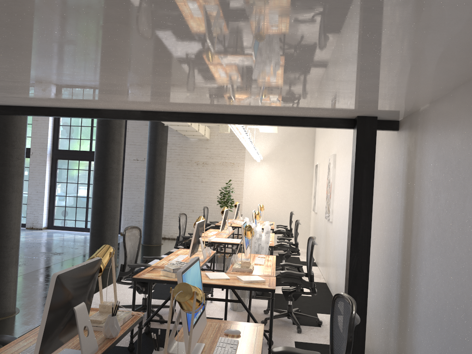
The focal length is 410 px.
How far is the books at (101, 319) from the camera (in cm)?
264.4
